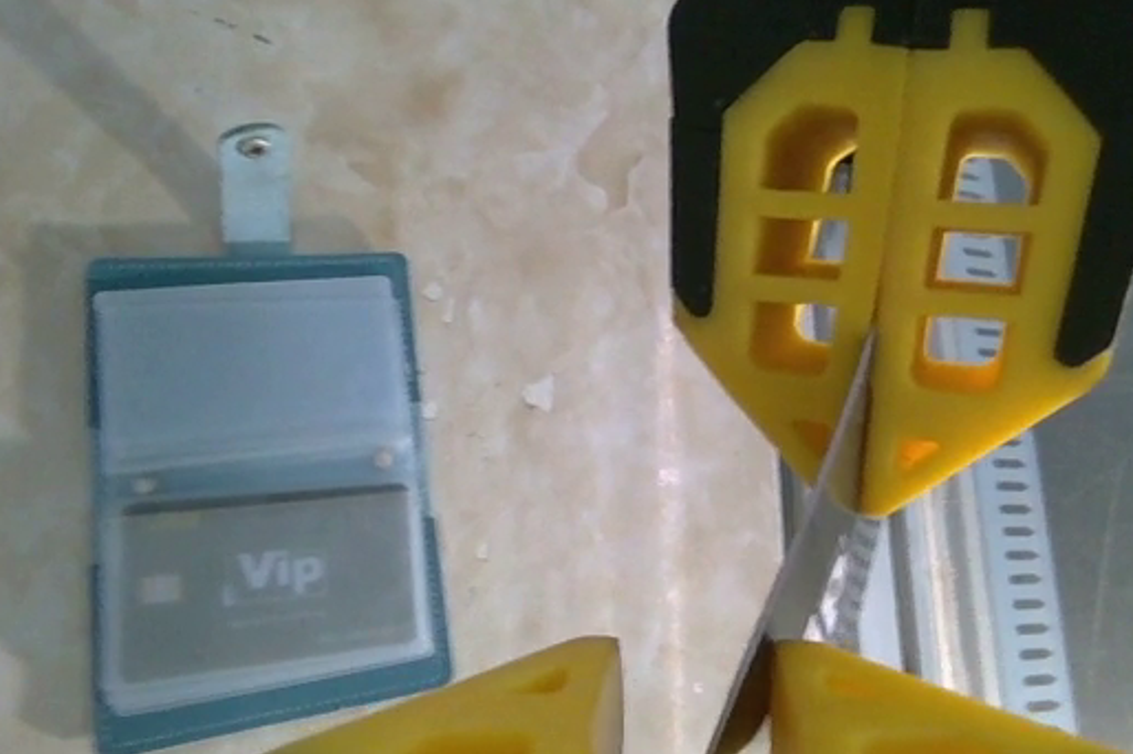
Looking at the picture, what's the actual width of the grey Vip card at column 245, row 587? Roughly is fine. ~53 millimetres
